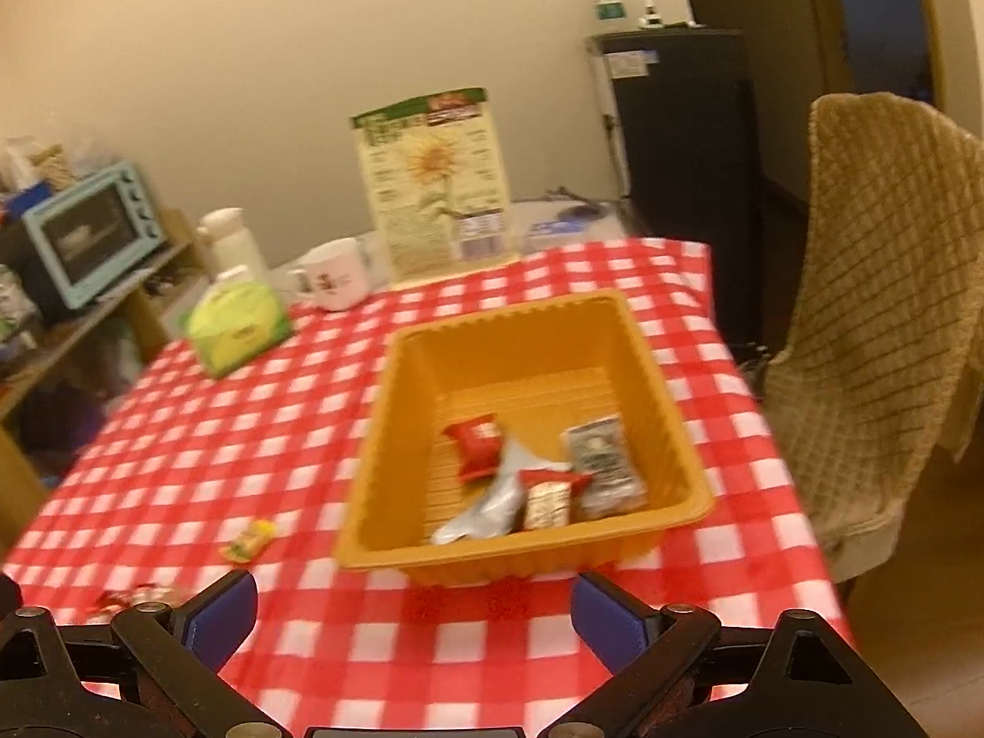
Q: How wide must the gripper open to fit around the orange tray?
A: About 216mm.
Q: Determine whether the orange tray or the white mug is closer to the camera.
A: The nearer one is the orange tray.
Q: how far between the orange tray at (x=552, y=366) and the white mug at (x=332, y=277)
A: Just about 370mm.
